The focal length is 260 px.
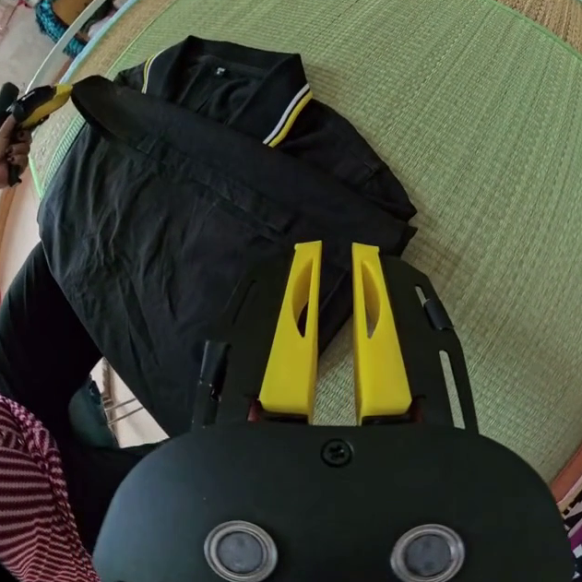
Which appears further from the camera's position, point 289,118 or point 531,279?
point 289,118

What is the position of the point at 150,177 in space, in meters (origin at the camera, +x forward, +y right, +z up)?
(0.383, -0.244, 0.179)

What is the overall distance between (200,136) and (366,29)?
0.340m

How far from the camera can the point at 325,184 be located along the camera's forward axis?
278 mm

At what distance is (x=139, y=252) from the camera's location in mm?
389

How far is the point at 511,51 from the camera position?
0.203m

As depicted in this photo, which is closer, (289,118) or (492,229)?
(492,229)

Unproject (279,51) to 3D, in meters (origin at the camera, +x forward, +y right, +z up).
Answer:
(0.333, -0.041, 0.413)

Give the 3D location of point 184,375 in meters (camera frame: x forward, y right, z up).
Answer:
(0.354, -0.155, -0.122)

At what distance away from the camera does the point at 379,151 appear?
0.963 feet

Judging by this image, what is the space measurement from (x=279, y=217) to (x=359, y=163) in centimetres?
12.1

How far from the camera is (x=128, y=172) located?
397mm

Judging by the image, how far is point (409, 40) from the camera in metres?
0.263

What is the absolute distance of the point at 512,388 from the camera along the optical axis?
0.249 m

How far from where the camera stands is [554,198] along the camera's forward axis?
217 millimetres

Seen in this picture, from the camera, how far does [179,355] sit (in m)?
0.357

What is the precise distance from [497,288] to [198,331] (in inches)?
15.50

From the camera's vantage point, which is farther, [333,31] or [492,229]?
[333,31]

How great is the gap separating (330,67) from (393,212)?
0.270m

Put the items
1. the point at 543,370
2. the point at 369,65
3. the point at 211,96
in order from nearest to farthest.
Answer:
the point at 543,370 → the point at 369,65 → the point at 211,96

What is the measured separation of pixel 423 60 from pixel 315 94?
0.615 feet

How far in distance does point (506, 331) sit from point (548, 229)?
15.4 cm

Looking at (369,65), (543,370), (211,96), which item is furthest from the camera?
(211,96)
